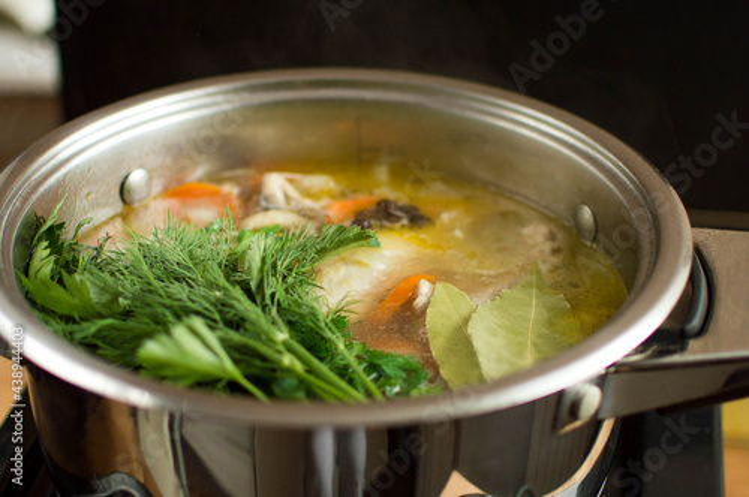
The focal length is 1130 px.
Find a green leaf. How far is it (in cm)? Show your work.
Pixel: (190, 357)
Edges: (143, 345), (264, 395)
Apparent span = sqrt((264 - 143)**2 + (395 - 345)**2) = 131 px
Actual span ~ 4.1 cm
Depth = focal length * actual span / apparent span = 1130 * 4.1 / 131 = 35.4 cm
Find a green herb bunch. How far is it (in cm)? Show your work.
Pixel: (214, 309)
Edges: (26, 270), (427, 374)
Apparent span = sqrt((427 - 26)**2 + (374 - 270)**2) = 414 px
Actual span ~ 14.2 cm
Depth = focal length * actual span / apparent span = 1130 * 14.2 / 414 = 38.8 cm
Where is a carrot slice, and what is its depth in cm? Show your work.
Pixel: (201, 198)
Edges: (164, 195), (238, 201)
Apparent span = sqrt((238 - 164)**2 + (201 - 195)**2) = 74 px
Actual span ~ 3.4 cm
Depth = focal length * actual span / apparent span = 1130 * 3.4 / 74 = 51.9 cm
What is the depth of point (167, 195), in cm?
51.0
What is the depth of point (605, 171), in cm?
45.2
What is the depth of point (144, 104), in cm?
47.8
